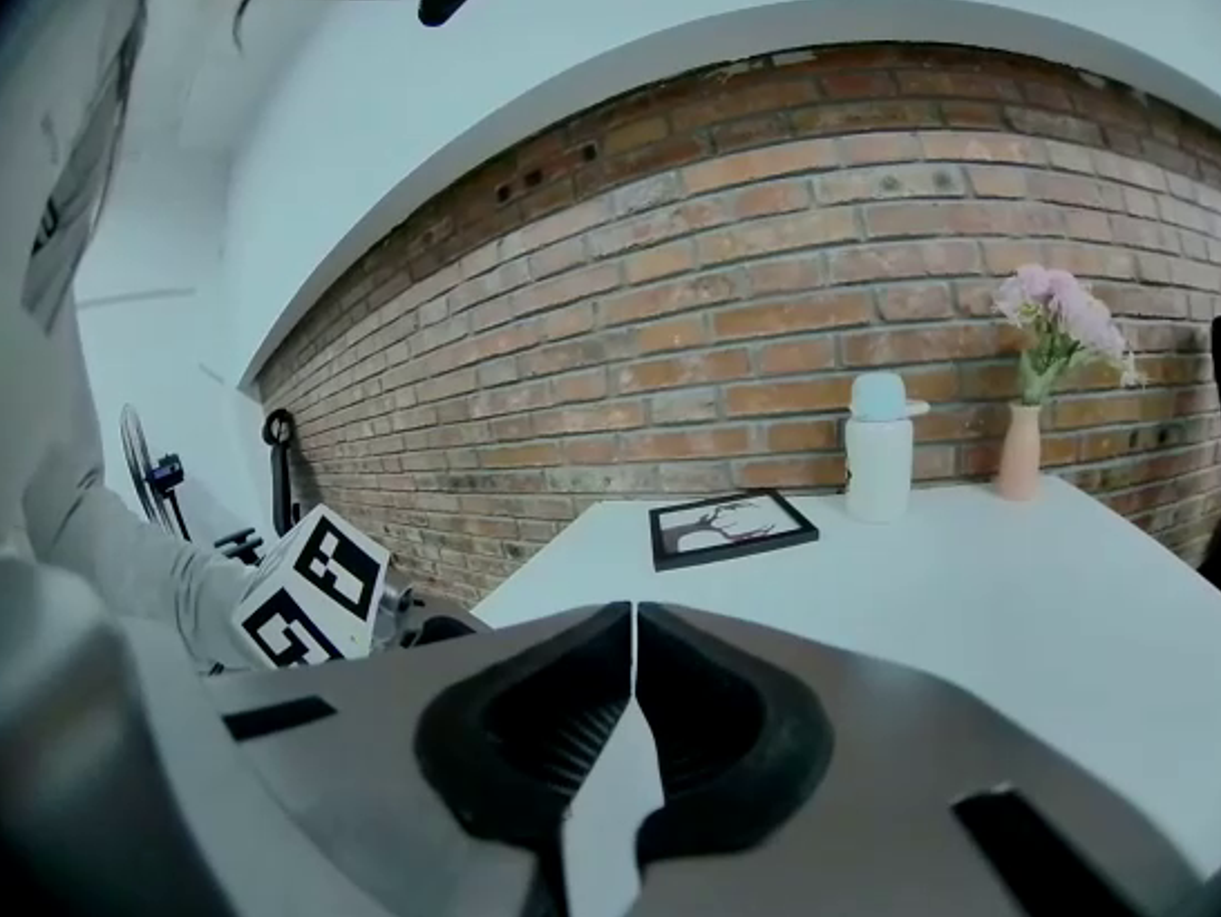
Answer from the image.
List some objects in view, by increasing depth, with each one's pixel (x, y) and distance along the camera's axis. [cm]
- white bottle: [879, 426]; 34.9 cm
- black picture frame: [665, 558]; 38.4 cm

